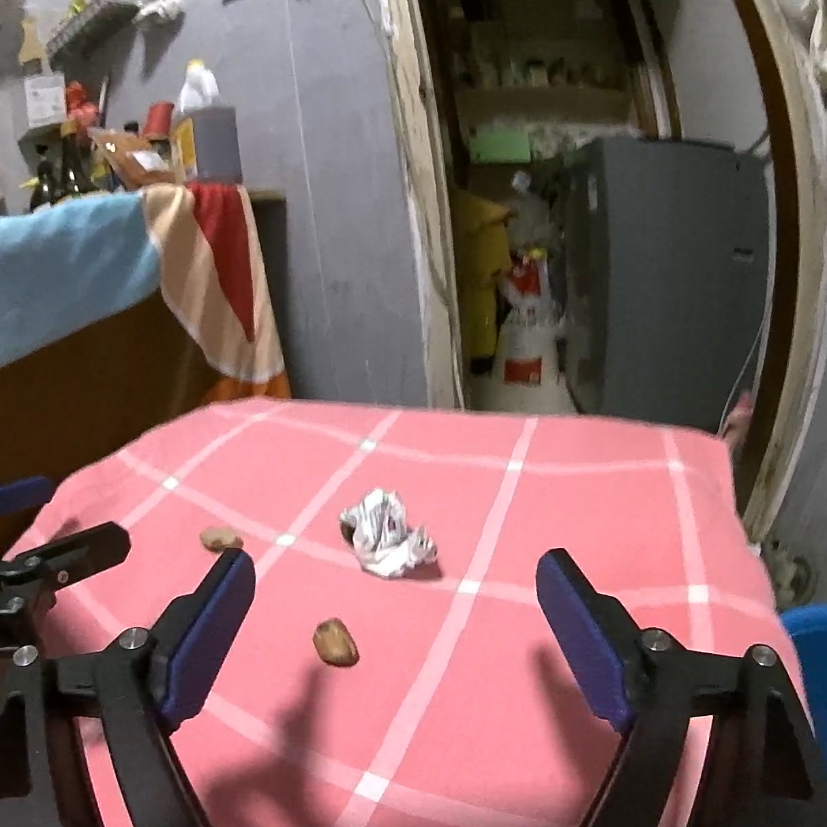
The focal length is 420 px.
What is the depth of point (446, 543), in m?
0.213
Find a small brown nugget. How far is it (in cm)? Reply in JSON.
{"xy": [336, 643], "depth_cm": 15.2}
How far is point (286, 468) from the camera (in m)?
0.285
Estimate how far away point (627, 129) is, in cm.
122.5
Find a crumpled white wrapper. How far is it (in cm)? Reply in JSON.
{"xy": [389, 541], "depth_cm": 20.6}
